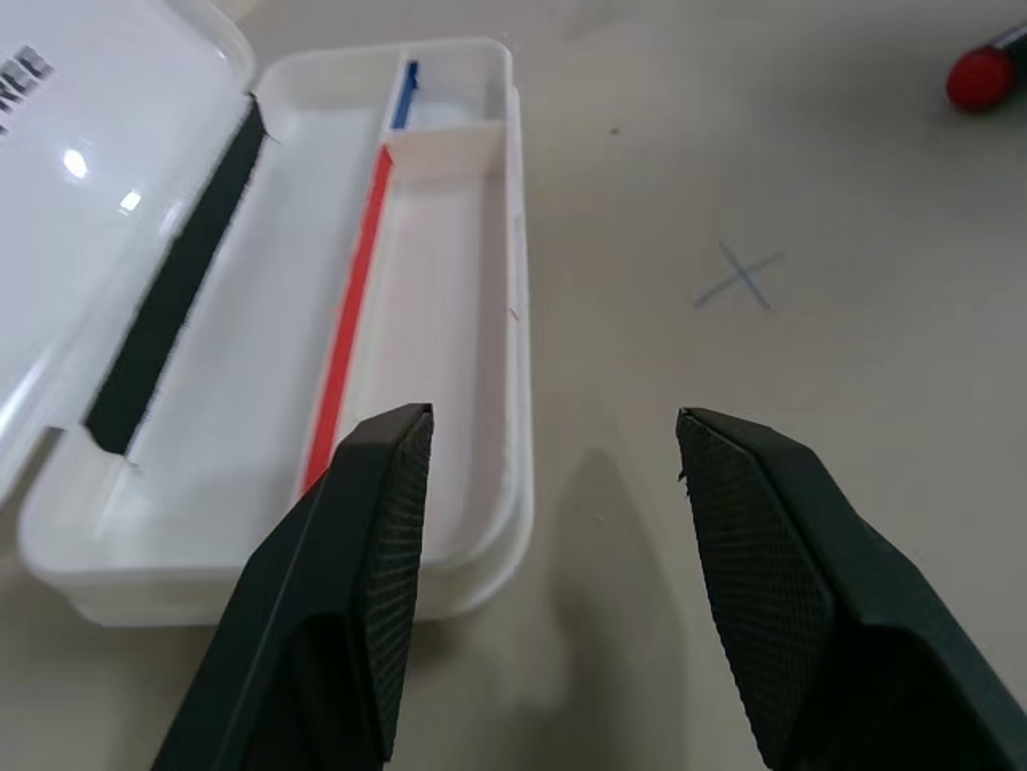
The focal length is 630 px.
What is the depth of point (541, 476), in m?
0.128
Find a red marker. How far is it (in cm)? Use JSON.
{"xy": [986, 76], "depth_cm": 19.8}
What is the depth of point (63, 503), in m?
0.121
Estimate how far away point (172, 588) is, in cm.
10.8
